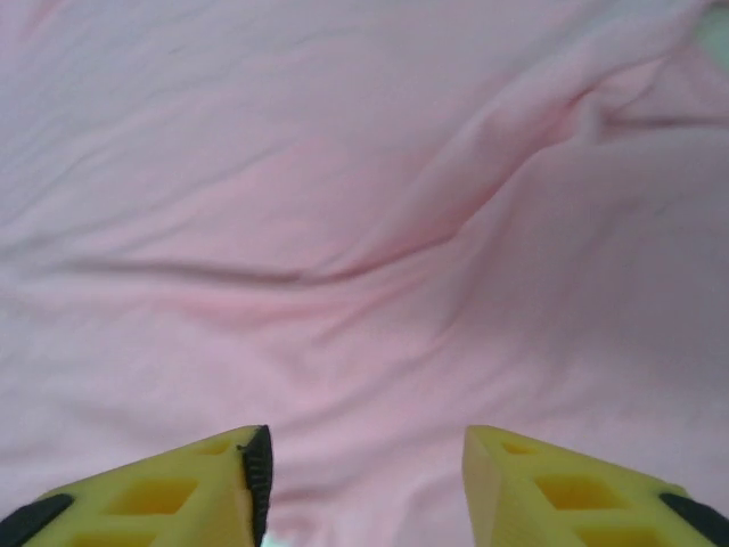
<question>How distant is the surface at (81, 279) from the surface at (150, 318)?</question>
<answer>~59 mm</answer>
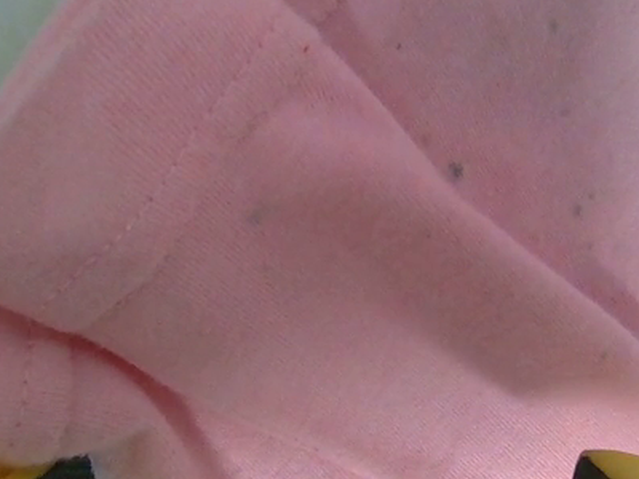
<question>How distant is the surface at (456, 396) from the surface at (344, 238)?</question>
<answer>~37 mm</answer>
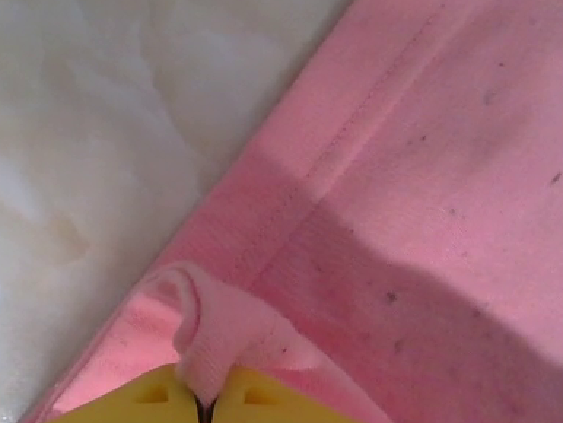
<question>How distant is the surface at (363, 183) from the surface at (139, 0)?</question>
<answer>~69 mm</answer>
